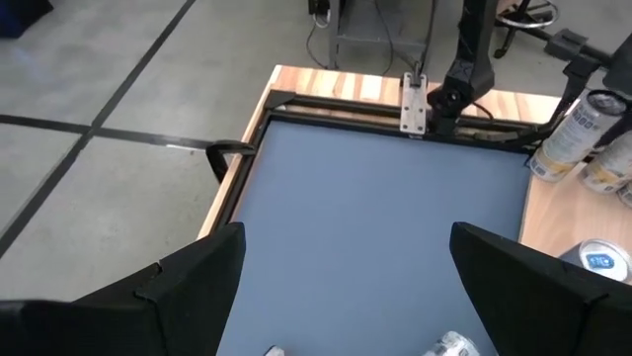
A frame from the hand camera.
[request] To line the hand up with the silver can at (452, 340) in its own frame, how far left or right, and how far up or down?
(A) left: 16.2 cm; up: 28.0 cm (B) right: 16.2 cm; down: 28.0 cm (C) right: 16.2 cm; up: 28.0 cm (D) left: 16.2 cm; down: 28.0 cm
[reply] (B)
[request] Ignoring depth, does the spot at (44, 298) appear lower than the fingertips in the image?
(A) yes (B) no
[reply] (A)
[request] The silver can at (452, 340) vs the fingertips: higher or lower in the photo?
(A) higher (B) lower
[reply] (B)
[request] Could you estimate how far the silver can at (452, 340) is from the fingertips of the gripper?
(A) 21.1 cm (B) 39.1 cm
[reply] (B)
